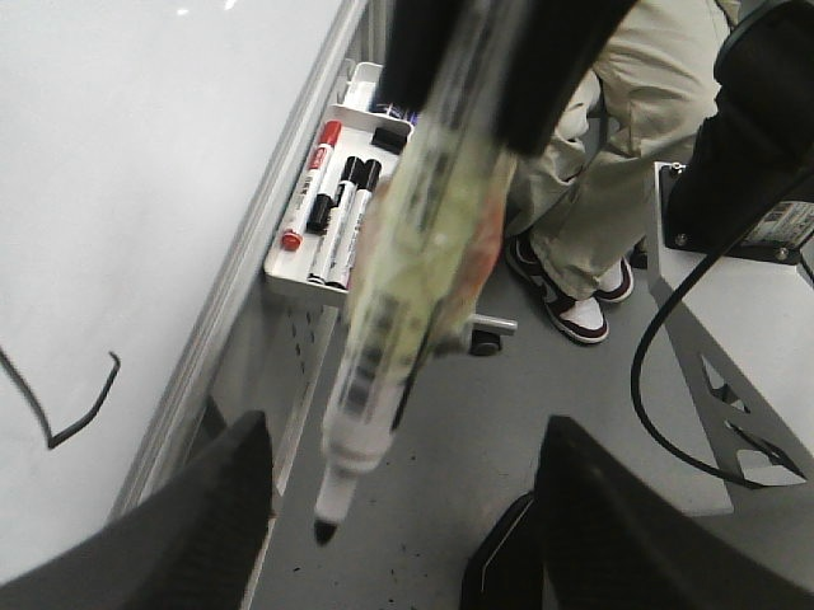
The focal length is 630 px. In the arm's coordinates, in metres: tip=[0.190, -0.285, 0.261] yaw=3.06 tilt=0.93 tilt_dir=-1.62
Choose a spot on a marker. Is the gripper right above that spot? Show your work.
Marker: at (295, 223)
Going straight down, the gripper lands at: (405, 457)
Offset right in the image ≈ -0.097 m
Offset up in the image ≈ 0.289 m
Image right, in the arm's axes = (cos(yaw), sin(yaw)) = (cos(3.06), sin(3.06)) = (-0.997, 0.082)
Image up, in the arm's axes = (-sin(yaw), cos(yaw)) = (-0.082, -0.997)
Move = offset right × image right + offset up × image up = -0.097 × (-0.997, 0.082) + 0.289 × (-0.082, -0.997) = (0.073, -0.296) m
Target = tip + move = (0.190, -0.285) + (0.073, -0.296) = (0.263, -0.581) m
Length of the move = √(0.073² + (-0.296)²) = 0.305 m
Lined up (within 0.02 m)? 0.305 ≥ 0.02, so no
